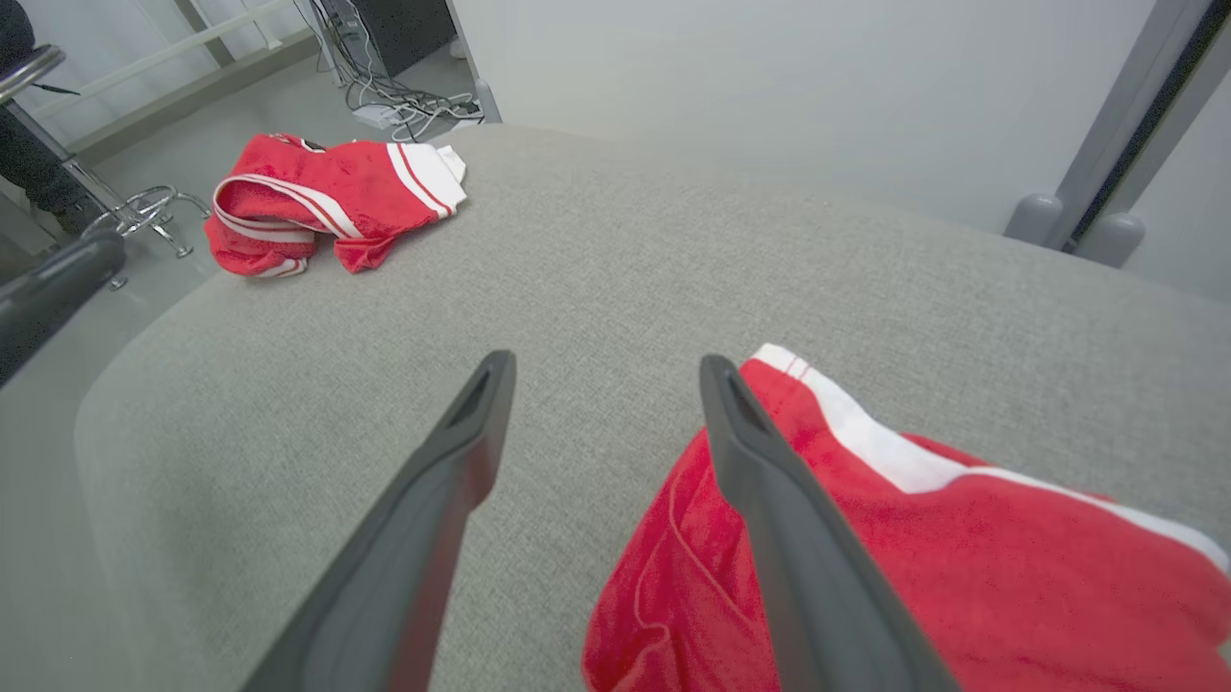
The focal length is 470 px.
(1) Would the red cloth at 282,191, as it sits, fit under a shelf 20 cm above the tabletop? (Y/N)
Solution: Y
